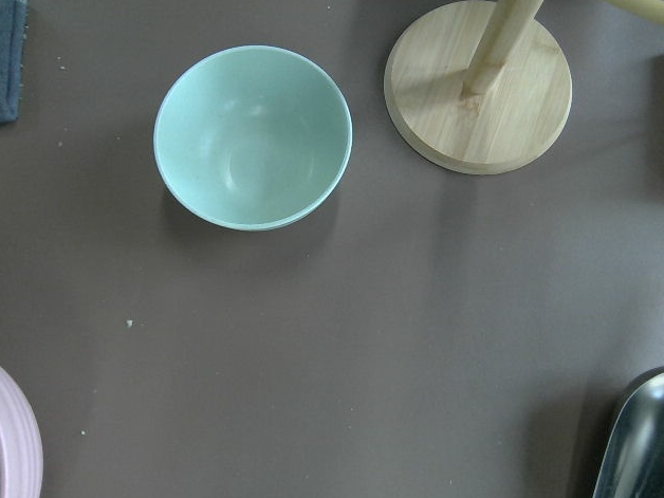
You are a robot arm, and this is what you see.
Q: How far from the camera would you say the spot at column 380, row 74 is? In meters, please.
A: 0.404
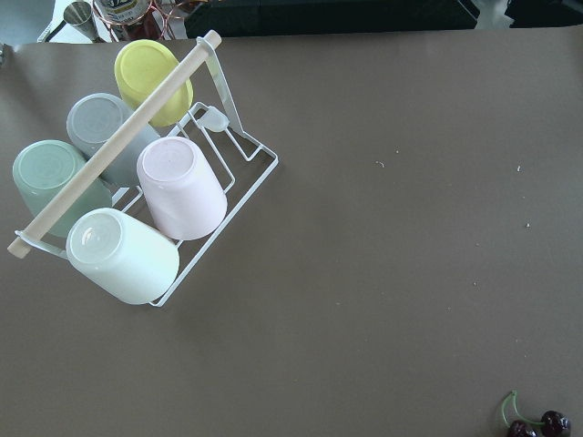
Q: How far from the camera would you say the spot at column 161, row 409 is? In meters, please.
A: 0.456
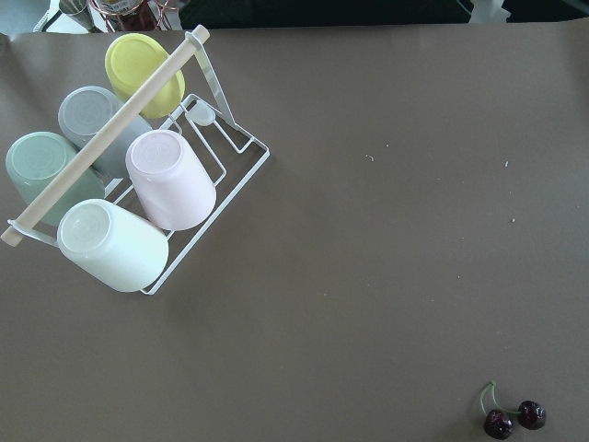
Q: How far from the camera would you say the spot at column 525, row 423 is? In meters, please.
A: 0.439
